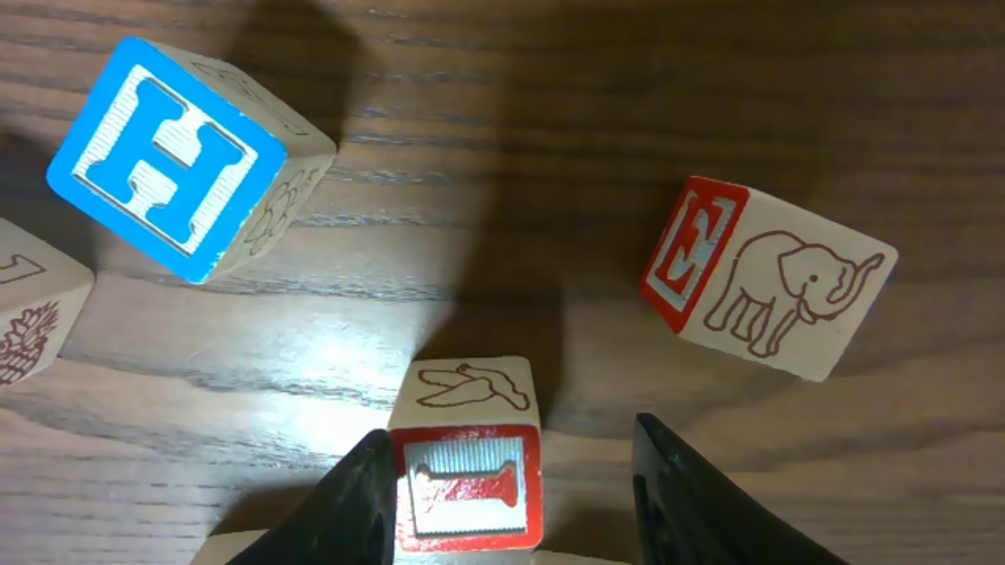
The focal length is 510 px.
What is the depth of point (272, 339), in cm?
12.4
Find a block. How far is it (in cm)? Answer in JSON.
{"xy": [190, 164], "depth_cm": 8.3}
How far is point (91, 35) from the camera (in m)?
0.105
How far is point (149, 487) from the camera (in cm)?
13.4
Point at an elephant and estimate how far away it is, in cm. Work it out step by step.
Location: (793, 280)
Edge pixels: (753, 353), (818, 244)
Size in pixels = sqrt((818 - 753)**2 + (353 - 244)**2) = 127 px
Physical size ~ 2.2 cm
Distance from the camera = focal length * physical size / size in pixels = 510 * 2.2 / 127 = 8.8 cm
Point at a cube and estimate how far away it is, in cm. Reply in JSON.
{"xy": [465, 421], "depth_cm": 9.7}
